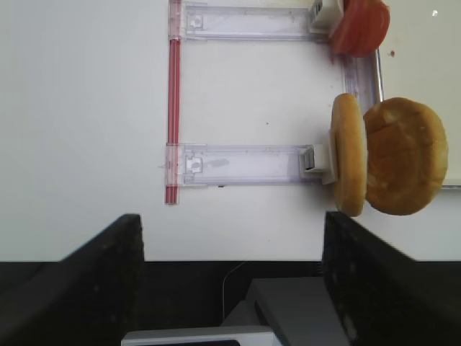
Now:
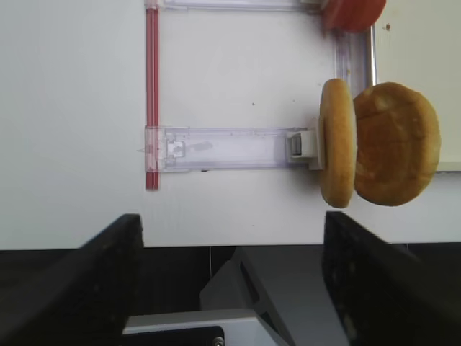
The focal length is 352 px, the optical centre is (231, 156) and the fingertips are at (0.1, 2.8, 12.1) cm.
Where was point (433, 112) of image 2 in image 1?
[439, 121]
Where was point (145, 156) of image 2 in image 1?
[165, 171]
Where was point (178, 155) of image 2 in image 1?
[196, 170]
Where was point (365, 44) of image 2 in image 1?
[371, 68]
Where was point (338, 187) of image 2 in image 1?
[351, 191]
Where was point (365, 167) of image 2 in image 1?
[377, 178]
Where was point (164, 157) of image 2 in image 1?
[183, 172]
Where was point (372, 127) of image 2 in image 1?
[381, 139]
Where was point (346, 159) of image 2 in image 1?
[358, 163]
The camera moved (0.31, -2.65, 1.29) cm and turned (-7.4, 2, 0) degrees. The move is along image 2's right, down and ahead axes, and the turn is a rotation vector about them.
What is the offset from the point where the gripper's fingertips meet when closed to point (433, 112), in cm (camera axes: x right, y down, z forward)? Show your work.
Match in image 1: (439, 121)
Lens distortion: small
Corrected for the turn = (439, 121) rotated by (7.4, -2, 0) degrees = (427, 75)
Parallax in y = 75 - 112 = -37 px
Pixels from centre = 75 - 156 = -81 px
Depth = (focal length · move down - pixels from centre · move ahead) / parallax = (352 · (-2.65) - (-81) · 1.29) / (-37) = (-932.8 - (-104.49)) / (-37) = -828.31 / (-37) = 22.4 cm
Right of the camera ≈ 12.7 cm
Down from the camera ≈ -2.7 cm
From the fingertips = (right, down, depth) - fingertips = (12.7, -2.7, 22.4) - (0.1, 2.8, 12.1) = (12.6, -5.5, 10.3) cm
Between the fingers? no
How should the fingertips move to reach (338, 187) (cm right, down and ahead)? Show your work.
Match in image 1: (351, 191)
Lens distortion: small
Corrected for the turn = (351, 191) rotated by (7.4, -2, 0) degrees = (337, 145)
Parallax in y = 145 - 187 = -42 px
Pixels from centre = 145 - 156 = -11 px
Depth = (focal length · move down - pixels from centre · move ahead) / parallax = (352 · (-2.65) - (-11) · 1.29) / (-42) = (-932.8 - (-14.19)) / (-42) = -918.61 / (-42) = 21.9 cm
Right of the camera = (x - centre x) · depth / focal length = (338 - 231) · 21.9 / 352 = 6.7 cm
Down from the camera = (y - centre y) · depth / focal length = (187 - 156) · 21.9 / 352 = 1.9 cm
From the fingertips = (right, down, depth) - fingertips = (6.7, 1.9, 21.9) - (0.1, 2.8, 12.1) = (6.6, -0.9, 9.8) cm
Between the fingers? no
